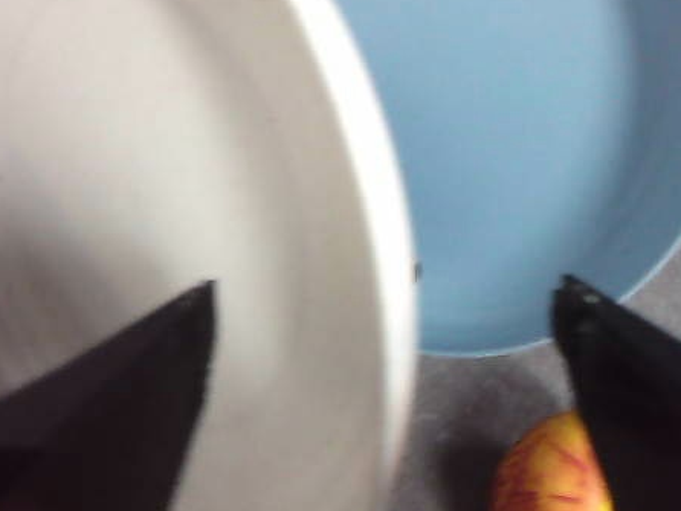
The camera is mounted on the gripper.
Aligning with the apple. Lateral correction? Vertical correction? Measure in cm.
4.9 centimeters right and 9.2 centimeters down

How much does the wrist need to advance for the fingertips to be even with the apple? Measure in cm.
4.7 centimeters

